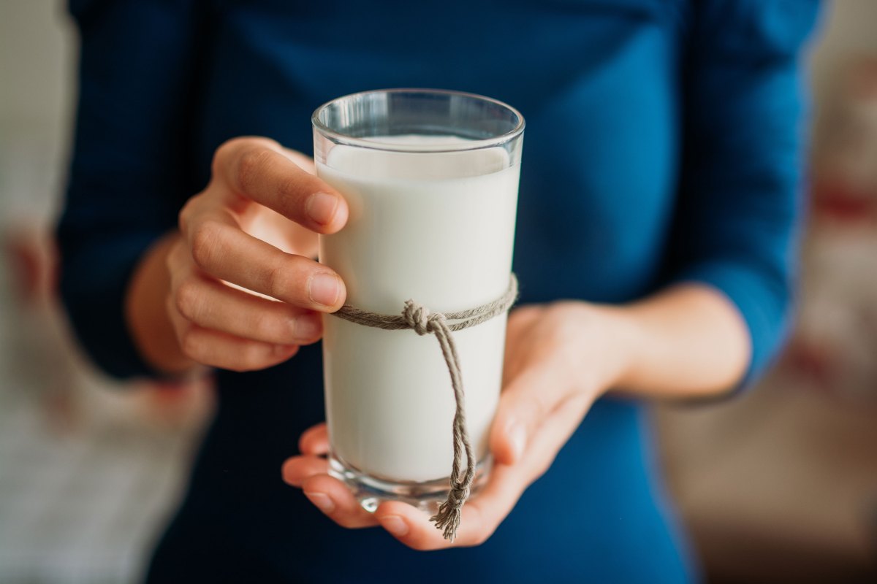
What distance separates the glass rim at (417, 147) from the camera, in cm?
37.6 centimeters.
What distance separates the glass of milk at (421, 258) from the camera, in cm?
39.2 centimeters.
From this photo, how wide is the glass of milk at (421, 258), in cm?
6.4 centimeters.
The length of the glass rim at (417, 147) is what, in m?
0.069 meters.
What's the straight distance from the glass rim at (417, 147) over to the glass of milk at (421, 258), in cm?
3.8 centimeters.
